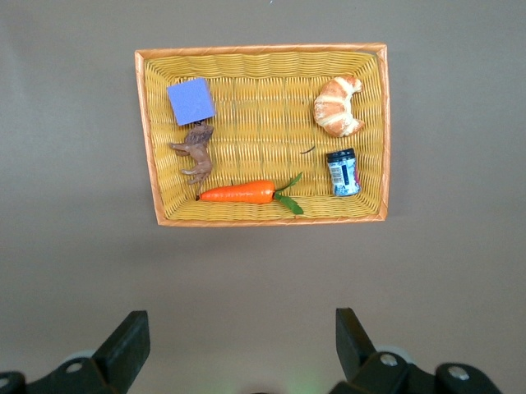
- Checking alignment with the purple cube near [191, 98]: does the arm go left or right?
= left
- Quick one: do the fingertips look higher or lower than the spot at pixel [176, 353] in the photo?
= higher
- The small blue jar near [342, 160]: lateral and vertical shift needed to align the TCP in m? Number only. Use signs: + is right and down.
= +0.145, -0.080
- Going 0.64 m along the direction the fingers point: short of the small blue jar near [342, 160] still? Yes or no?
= no
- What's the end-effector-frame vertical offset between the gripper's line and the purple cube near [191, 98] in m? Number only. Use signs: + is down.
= -0.175
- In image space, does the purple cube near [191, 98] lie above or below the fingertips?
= above
